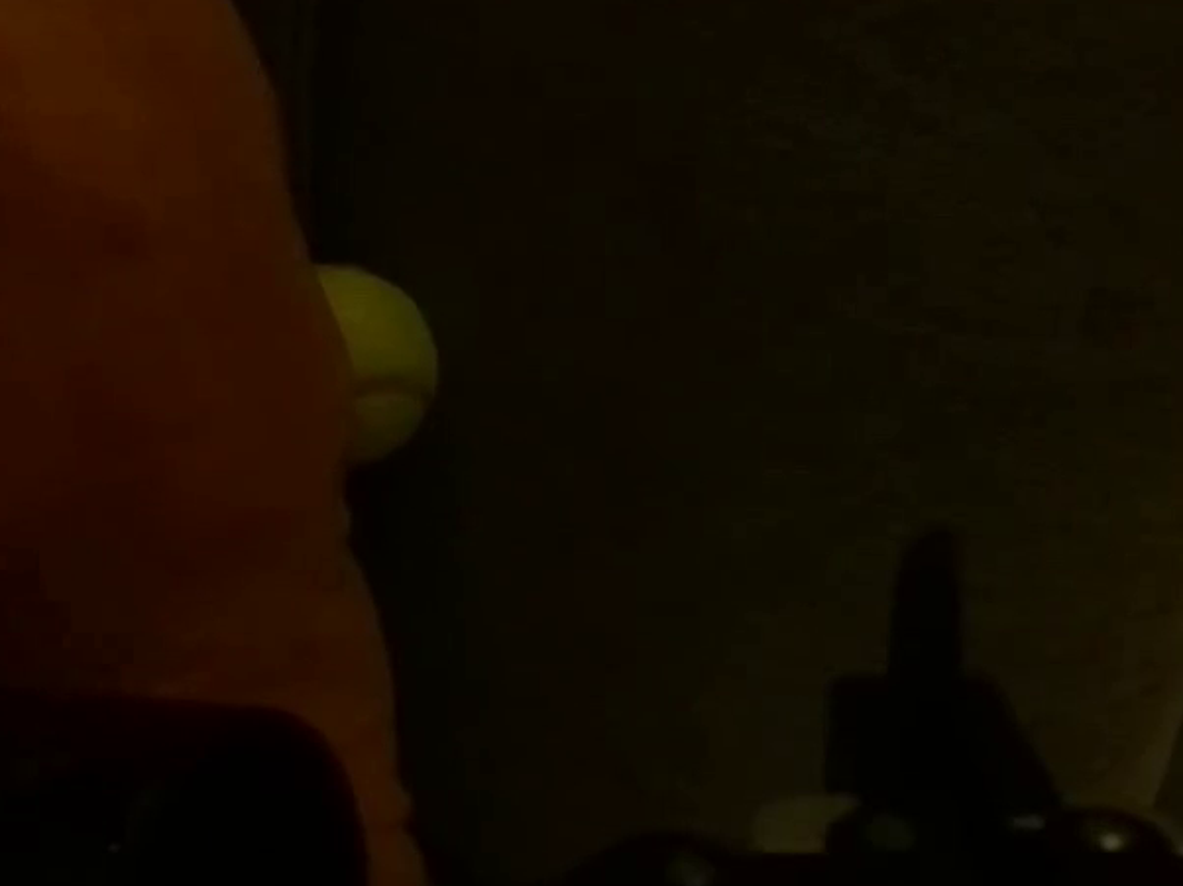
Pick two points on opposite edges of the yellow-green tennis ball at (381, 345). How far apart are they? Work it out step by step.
Actual size: about 5.1 cm
Edges: (370, 273), (398, 447)
Size in pixels = sqrt((398 - 370)^2 + (447 - 273)^2) = 176 px
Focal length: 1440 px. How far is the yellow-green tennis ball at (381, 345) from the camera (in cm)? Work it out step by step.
Depth = focal length * actual size / size in pixels = 1440 * 5.1 / 176 = 41.7 cm
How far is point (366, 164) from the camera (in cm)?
42.1
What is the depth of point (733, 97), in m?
0.39
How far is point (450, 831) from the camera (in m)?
0.52
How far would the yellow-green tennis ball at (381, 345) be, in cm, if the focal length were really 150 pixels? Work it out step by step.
Depth = focal length * actual size / size in pixels = 150 * 5.1 / 176 = 4.3 cm
